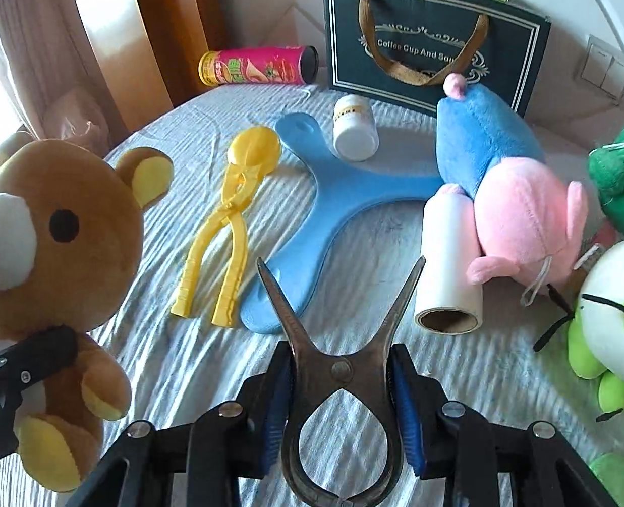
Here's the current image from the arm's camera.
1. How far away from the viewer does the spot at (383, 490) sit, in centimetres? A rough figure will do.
Approx. 9 cm.
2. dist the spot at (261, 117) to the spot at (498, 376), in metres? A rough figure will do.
Approx. 0.41 m.
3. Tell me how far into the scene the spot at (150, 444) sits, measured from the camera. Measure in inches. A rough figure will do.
Approx. 2 in.
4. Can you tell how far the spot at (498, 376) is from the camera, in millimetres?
Approx. 177 mm.
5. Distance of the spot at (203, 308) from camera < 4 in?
Nope.
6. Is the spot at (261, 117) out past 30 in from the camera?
Nope.
